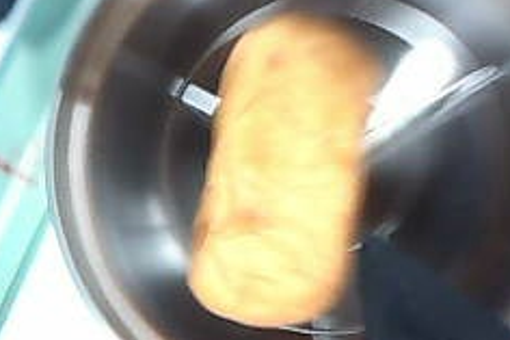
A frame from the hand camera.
> Does the orange-brown potato measure less than 8 centimetres from side to side?
Yep.
> Looking at this picture, how long is the orange-brown potato? [cm]
9.0
> Need depth of the orange-brown potato from the camera. [cm]
26.8
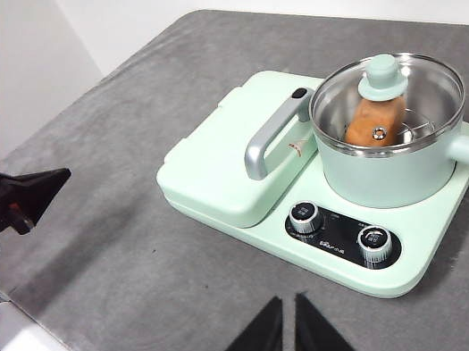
> Does the lid knob @ column 383, row 82 measure less than 3.1 centimetres from side to side?
Nope.
> Need depth of the lid knob @ column 383, row 82 from the camera. [cm]
39.8
